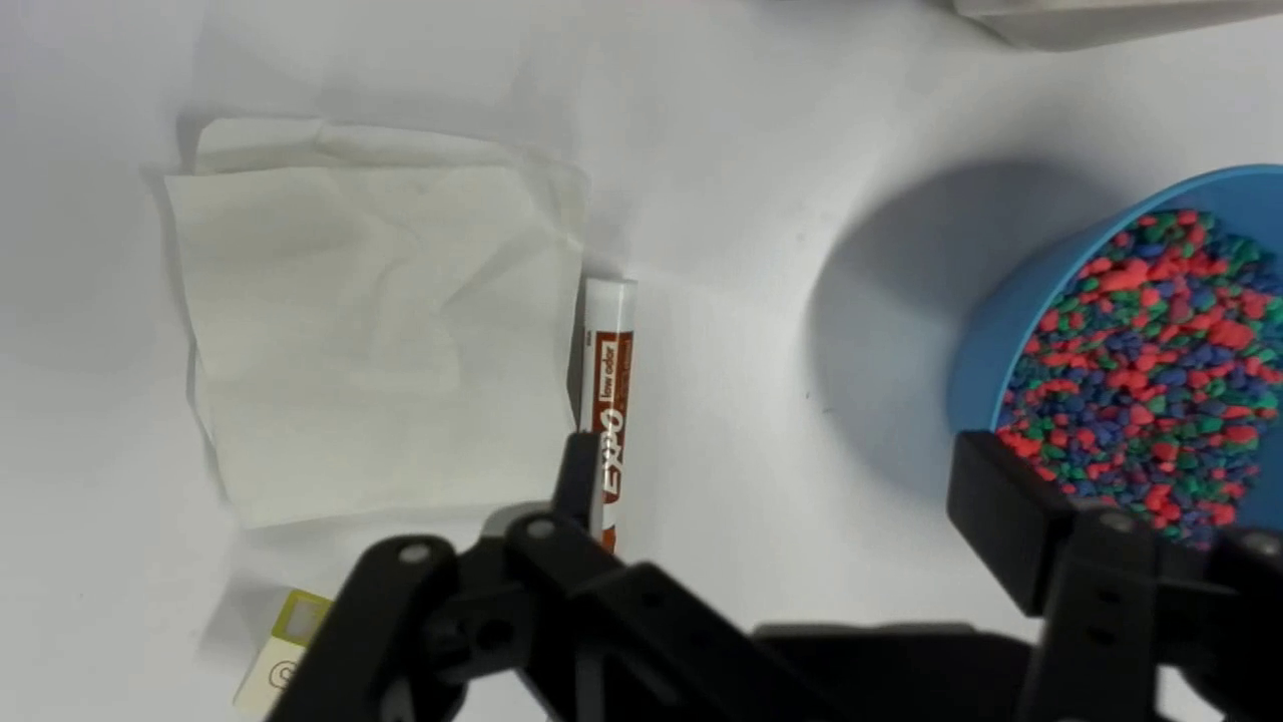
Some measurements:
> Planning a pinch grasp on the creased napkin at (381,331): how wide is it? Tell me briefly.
The real width of the creased napkin at (381,331) is roughly 12.2 centimeters.
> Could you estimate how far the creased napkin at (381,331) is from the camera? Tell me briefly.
In camera coordinates, the creased napkin at (381,331) has a depth of 25.1 centimeters.
